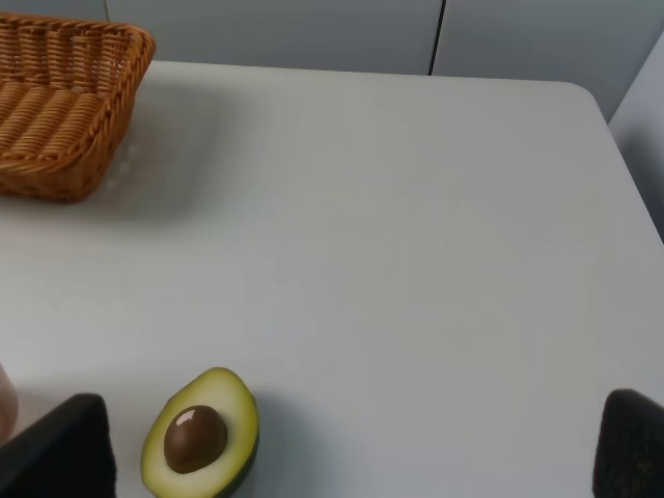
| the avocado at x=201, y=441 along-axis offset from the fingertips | 17 cm |
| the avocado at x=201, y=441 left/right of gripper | left |
